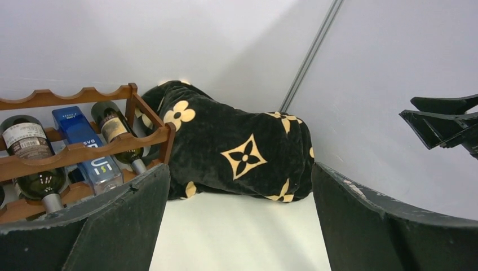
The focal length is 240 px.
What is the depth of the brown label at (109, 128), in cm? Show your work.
True size ≈ 5.8 cm
Edge pixels: (101, 133), (121, 122)
Apparent size = √((121 - 101)² + (133 - 122)²) = 23 px
Distance = focal length × true size / apparent size = 240 × 5.8 / 23 = 60.5 cm
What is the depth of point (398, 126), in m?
0.82
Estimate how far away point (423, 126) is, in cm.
43.1
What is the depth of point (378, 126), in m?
0.87
